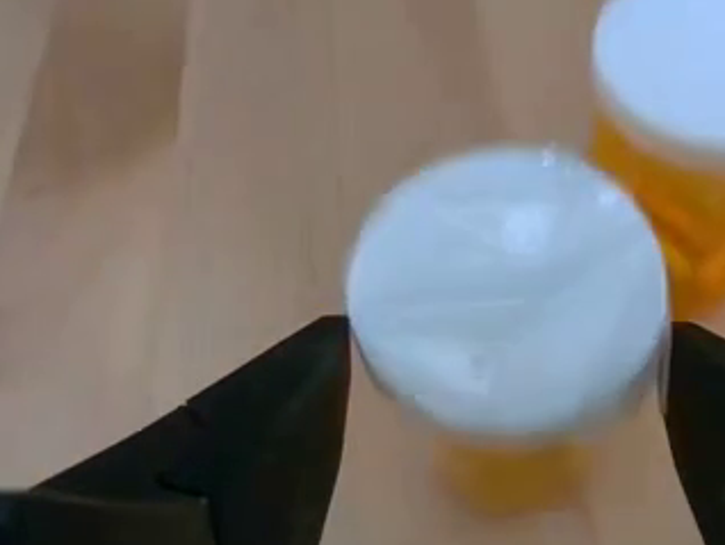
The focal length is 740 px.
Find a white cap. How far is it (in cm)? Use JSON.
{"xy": [507, 274], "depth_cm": 9.9}
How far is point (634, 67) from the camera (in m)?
0.122
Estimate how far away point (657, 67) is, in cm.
12.1
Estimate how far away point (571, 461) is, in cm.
15.2
